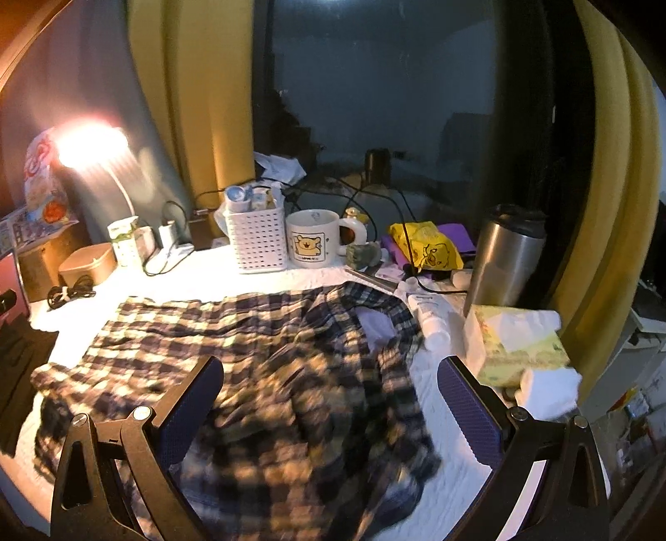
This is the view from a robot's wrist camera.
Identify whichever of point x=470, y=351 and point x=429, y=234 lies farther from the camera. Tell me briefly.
Point x=429, y=234 is further away.
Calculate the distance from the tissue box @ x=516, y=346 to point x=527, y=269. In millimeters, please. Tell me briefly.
97 mm or so.
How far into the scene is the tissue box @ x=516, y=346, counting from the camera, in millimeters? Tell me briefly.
About 200 mm.
